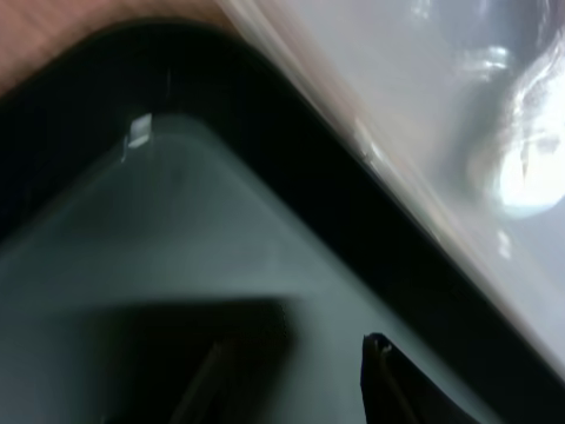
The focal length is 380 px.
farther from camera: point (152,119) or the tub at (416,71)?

The tub at (416,71).

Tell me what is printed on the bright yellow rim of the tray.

The tray's rim is black, not yellow, and no print is visible.

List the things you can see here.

A dark tray or bin, a translucent plastic container with something clear and shiny in it, a brownish surface, and two dark gripper tips.

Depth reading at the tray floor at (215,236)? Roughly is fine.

0.11 m.

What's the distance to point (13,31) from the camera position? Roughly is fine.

0.10 m.

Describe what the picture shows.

A blurry close-up looks down into a dark, round-cornered tray with gripper tips over it, next to a translucent container on the right and a reddish-brown surface at the top left.

